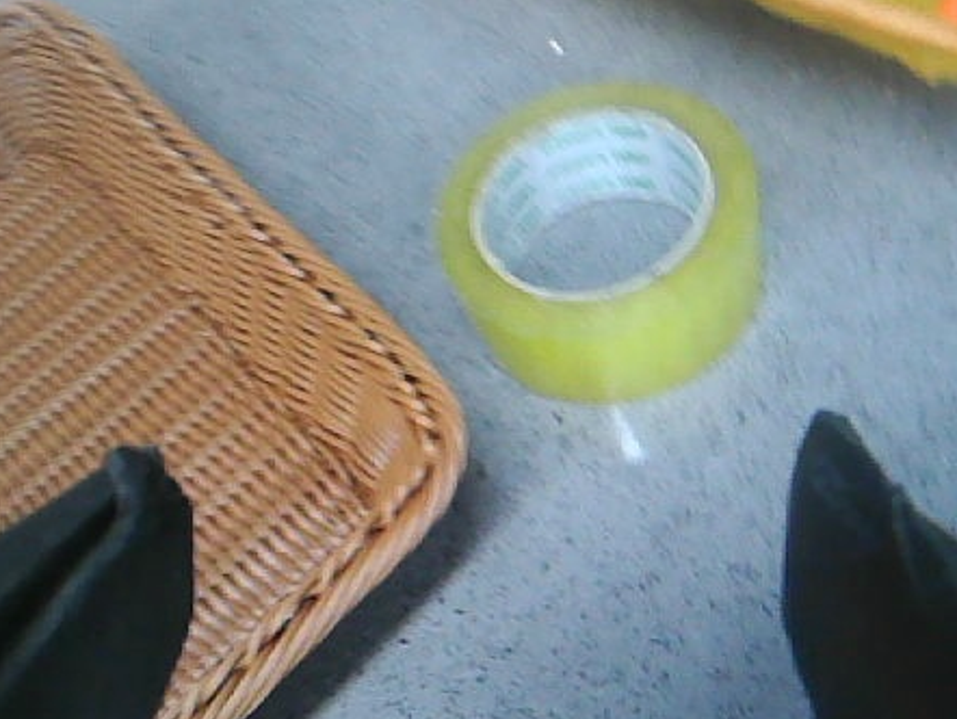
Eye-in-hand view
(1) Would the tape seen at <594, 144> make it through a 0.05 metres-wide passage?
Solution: No.
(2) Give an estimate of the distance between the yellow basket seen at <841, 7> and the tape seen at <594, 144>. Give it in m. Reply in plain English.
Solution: 0.096 metres
